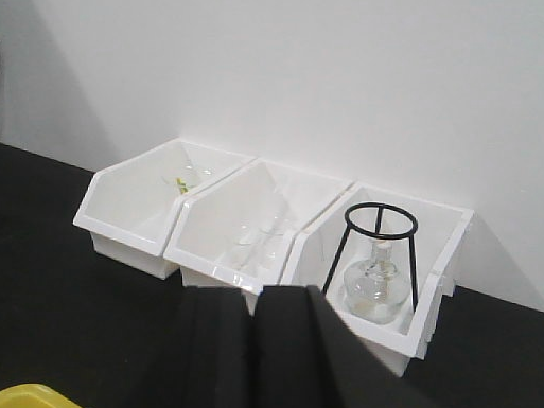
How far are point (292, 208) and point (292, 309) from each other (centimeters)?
70 cm.

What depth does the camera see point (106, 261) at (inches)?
29 in.

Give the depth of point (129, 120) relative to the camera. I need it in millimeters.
919 mm.

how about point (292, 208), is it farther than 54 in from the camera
No.

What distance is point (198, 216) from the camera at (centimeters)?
68 cm.

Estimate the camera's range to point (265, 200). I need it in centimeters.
80 cm.

